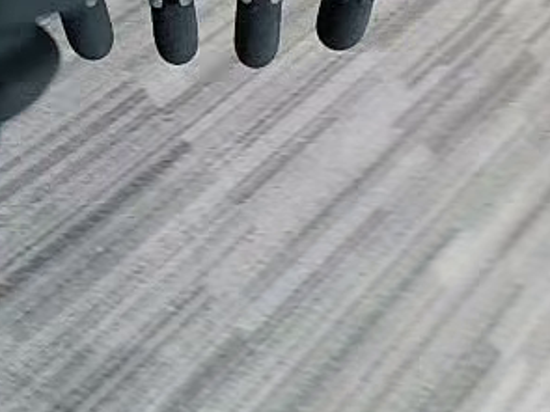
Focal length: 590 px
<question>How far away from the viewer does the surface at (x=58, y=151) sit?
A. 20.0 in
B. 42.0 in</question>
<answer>A. 20.0 in</answer>
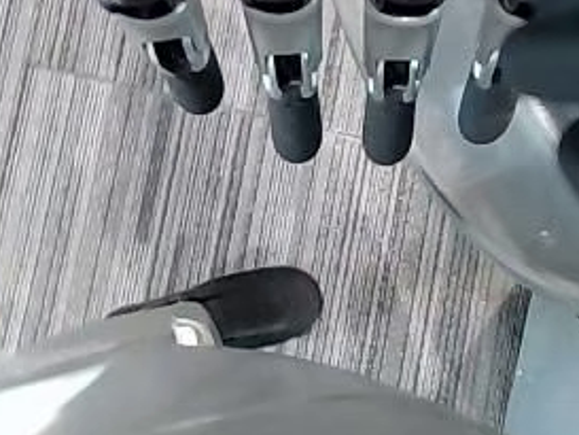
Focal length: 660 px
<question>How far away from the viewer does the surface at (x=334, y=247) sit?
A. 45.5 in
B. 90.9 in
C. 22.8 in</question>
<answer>C. 22.8 in</answer>
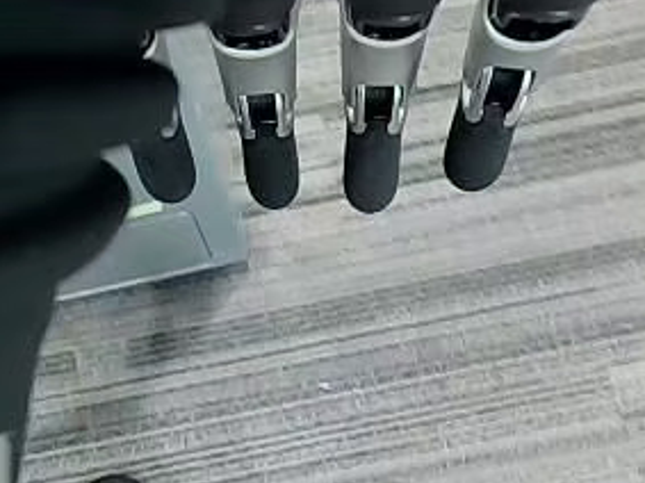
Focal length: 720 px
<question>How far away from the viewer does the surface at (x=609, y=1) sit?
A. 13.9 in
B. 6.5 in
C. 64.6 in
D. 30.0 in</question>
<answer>D. 30.0 in</answer>
